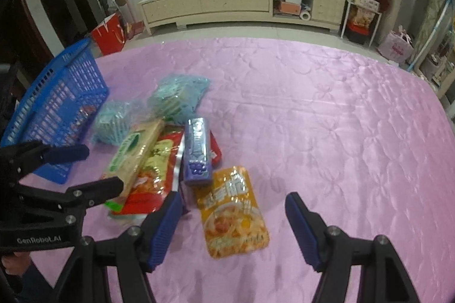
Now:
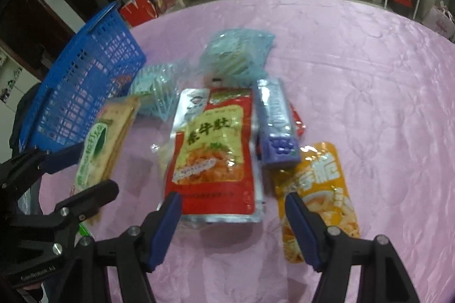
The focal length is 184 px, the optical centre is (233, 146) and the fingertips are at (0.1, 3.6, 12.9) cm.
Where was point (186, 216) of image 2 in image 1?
[125, 217]
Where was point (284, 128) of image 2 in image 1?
[200, 156]
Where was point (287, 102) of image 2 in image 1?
[208, 136]
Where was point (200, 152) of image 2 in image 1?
[137, 172]
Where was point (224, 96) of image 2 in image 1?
[162, 132]
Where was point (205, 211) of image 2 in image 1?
[137, 213]
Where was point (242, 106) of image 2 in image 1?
[174, 140]
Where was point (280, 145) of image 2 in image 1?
[196, 168]
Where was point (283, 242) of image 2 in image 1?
[206, 241]
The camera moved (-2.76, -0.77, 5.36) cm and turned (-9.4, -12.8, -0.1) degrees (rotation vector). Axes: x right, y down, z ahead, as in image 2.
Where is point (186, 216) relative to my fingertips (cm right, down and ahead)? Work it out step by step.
Same point in image 1: (125, 217)
Lens distortion: too large to triangulate
Depth by eye ≈ 11.8 cm
Right of the camera ≈ -3.2 cm
Down from the camera ≈ 4.8 cm
From the fingertips = (right, down, depth) - fingertips = (-3.2, 4.8, 11.8) - (0.1, 3.6, 12.9) = (-3.3, 1.2, -1.1) cm
Is that point where the fingertips would close? maybe
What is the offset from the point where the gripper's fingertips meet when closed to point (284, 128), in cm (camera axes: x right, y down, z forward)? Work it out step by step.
Same point in image 1: (200, 156)
Lens distortion: small
Corrected for the turn = (200, 156) rotated by (9.4, 12.8, 0.1) degrees = (242, 126)
Disparity in x = 242 - 284 = -42 px
Pixels from centre = 242 - 233 = 9 px
Depth = (focal length × move right - pixels from centre × move ahead) / disparity = (184 × (-2.76) - 9 × 5.36) / (-42) = (-507.84 - 48.24) / (-42) = -556.08 / (-42) = 13.2 cm
Right of the camera = (x - centre x) × depth / focal length = (284 - 233) × 13.2 / 184 = 3.7 cm
Down from the camera = (y - centre y) × depth / focal length = (128 - 146) × 13.2 / 184 = -1.3 cm
From the fingertips = (right, down, depth) - fingertips = (3.7, -1.3, 13.2) - (0.1, 3.6, 12.9) = (3.6, -4.9, 0.3) cm
Is that point where the fingertips would close? no
